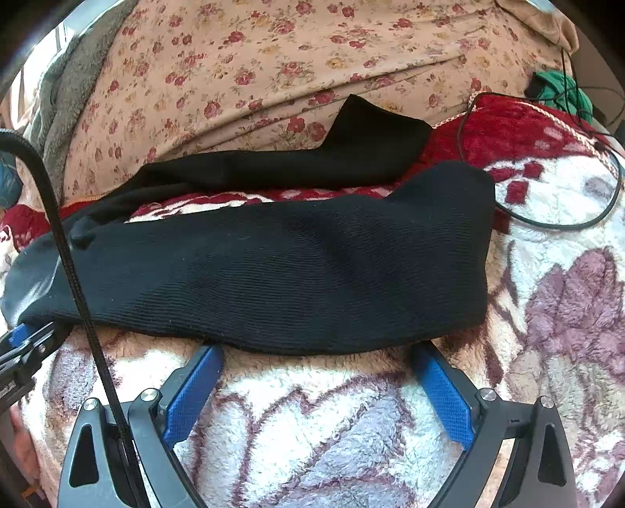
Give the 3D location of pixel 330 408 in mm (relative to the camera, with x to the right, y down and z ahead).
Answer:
(7, 55, 91)

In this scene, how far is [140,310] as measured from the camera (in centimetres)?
10.2

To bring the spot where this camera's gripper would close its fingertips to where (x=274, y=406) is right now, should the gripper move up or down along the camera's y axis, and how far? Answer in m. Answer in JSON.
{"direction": "down", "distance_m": 0.020}

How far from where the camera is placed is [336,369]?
10.3 cm

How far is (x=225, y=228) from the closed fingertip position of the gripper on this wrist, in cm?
9.3

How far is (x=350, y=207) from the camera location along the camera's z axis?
0.13m

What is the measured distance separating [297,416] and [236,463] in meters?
0.03

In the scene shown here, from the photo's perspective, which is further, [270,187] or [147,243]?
[270,187]

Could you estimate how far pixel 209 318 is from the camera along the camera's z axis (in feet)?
0.34

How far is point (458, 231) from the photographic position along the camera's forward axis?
108mm

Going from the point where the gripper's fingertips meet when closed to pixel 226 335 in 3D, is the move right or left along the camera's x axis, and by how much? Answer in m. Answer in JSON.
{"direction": "left", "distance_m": 0.041}

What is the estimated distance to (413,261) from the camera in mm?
108

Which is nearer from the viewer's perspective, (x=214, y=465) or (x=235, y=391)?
(x=214, y=465)

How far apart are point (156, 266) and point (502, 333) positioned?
8.49 inches

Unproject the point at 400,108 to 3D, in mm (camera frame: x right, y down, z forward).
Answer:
(106, -209, 231)

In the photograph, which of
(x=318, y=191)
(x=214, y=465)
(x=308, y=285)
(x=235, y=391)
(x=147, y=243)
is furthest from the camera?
(x=318, y=191)

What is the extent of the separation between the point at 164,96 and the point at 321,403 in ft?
1.40

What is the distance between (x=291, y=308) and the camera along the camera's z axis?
0.11 metres

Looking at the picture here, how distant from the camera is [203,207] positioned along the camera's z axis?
20.6 cm

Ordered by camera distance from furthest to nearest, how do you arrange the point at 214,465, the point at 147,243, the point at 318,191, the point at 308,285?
the point at 318,191 > the point at 147,243 > the point at 308,285 > the point at 214,465

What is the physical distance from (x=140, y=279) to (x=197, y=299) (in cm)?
4.9

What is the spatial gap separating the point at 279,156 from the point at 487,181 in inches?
7.54

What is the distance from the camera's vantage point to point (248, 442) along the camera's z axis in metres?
0.08

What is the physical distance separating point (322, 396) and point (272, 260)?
0.07 metres

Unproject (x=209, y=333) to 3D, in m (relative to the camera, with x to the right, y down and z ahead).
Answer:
(-0.049, 0.027, 0.102)

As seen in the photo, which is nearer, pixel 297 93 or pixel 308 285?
pixel 308 285

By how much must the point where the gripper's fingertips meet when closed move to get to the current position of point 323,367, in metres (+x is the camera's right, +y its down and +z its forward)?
(0.003, 0.005, -0.026)
